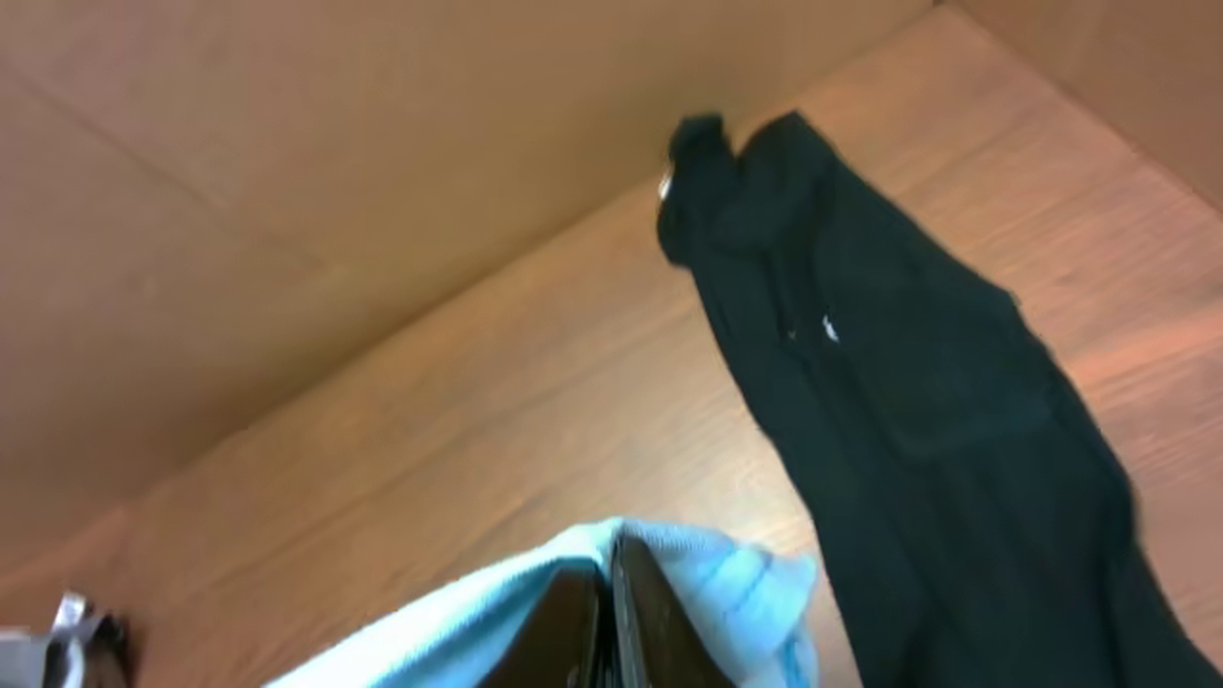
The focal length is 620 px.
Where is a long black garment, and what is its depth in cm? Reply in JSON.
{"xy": [958, 474], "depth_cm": 45.7}
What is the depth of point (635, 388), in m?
0.59
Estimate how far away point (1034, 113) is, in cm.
56.0
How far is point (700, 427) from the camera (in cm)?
55.5
